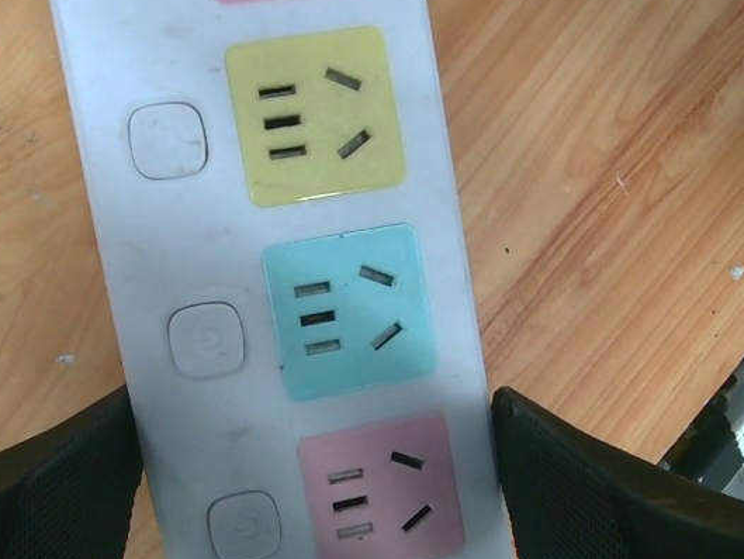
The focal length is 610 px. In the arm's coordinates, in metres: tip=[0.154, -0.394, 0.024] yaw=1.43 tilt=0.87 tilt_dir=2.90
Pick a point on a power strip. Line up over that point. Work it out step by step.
Power strip: at (256, 85)
Going straight down, the gripper lands at: (324, 398)
Offset right in the image ≈ -0.017 m
Offset up in the image ≈ 0.066 m
Image right, in the arm's axes = (cos(yaw), sin(yaw)) = (cos(1.43), sin(1.43)) = (0.140, 0.990)
Image up, in the arm's axes = (-sin(yaw), cos(yaw)) = (-0.990, 0.140)
Move = offset right * image right + offset up * image up = -0.017 * (0.140, 0.990) + 0.066 * (-0.990, 0.140) = (-0.068, -0.008) m
New position = tip + move = (0.154, -0.394) + (-0.068, -0.008) = (0.086, -0.402) m
Length of the move = sqrt((-0.068)^2 + (-0.008)^2) = 0.068 m
Lined up to begin with (within 0.02 m)? 0.068 >= 0.02, so no
